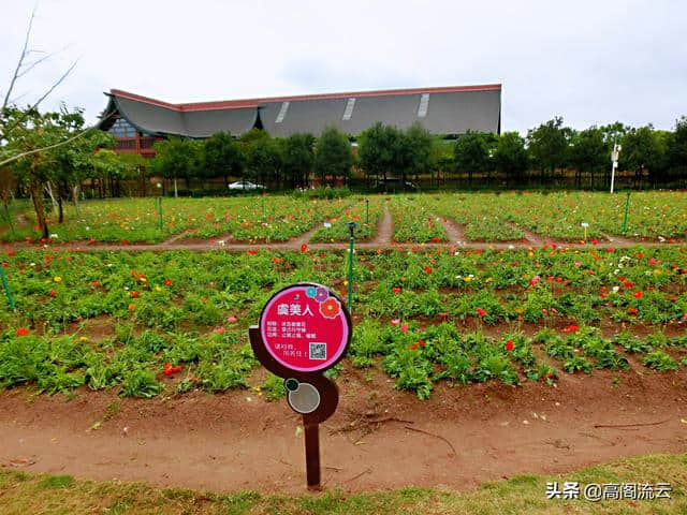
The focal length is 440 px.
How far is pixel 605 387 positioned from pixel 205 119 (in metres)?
48.0

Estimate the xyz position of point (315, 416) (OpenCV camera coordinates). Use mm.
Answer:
(-148, 831, 2275)

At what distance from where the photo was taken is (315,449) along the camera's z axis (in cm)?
236

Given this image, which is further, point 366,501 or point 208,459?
point 208,459

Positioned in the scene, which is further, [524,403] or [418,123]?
[418,123]

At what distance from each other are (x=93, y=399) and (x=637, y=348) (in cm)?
444

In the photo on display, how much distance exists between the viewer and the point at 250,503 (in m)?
2.28

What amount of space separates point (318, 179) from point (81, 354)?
3160cm

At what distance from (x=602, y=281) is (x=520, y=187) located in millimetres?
24167

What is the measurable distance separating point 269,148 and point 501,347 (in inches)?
1145

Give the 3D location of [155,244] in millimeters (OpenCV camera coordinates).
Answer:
(-4123, -294, 9547)

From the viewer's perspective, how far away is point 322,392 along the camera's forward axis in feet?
7.32

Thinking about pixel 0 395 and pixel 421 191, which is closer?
pixel 0 395

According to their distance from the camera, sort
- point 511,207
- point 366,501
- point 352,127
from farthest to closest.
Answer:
point 352,127
point 511,207
point 366,501

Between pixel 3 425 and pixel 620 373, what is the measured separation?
15.2 ft

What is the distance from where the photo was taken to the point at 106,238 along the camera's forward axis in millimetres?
9875

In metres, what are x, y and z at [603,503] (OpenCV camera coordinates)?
(1.32, 1.25, 2.21)

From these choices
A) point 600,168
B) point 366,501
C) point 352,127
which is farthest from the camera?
point 352,127

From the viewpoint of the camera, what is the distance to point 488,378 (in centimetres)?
337

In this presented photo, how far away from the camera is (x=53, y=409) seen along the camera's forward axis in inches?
127

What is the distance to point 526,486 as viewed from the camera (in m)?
2.36

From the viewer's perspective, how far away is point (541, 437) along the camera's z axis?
2.87 meters

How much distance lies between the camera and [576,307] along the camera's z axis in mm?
4656
